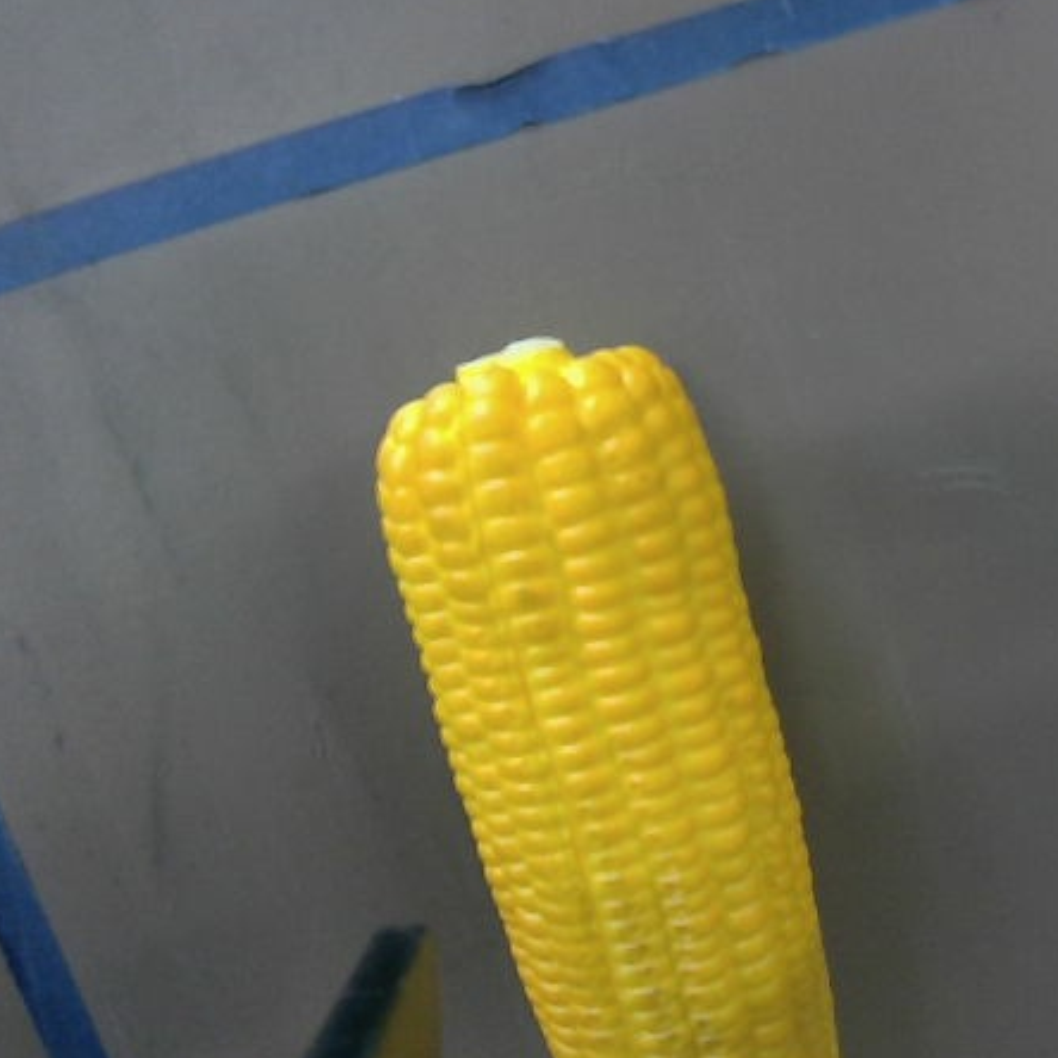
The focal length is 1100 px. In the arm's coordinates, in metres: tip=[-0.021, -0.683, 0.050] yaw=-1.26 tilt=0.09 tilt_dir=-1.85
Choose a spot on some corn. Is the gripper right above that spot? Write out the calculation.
Corn: at (554, 499)
Going straight down, the gripper lands at: (763, 946)
Offset right in the picture: about -0.028 m
Offset up in the picture: about 0.066 m
Picture right, in the arm's axes = (cos(yaw), sin(yaw)) = (cos(-1.26), sin(-1.26)) = (0.306, -0.952)
Picture up, in the arm's axes = (-sin(yaw), cos(yaw)) = (0.952, 0.306)
Move = offset right * picture right + offset up * picture up = -0.028 * (0.306, -0.952) + 0.066 * (0.952, 0.306) = (0.054, 0.047) m
New position = tip + move = (-0.021, -0.683) + (0.054, 0.047) = (0.033, -0.636) m
Distance to move = sqrt(0.054^2 + 0.047^2) = 0.072 m
Lined up (within 0.02 m)? 0.072 >= 0.02, so no
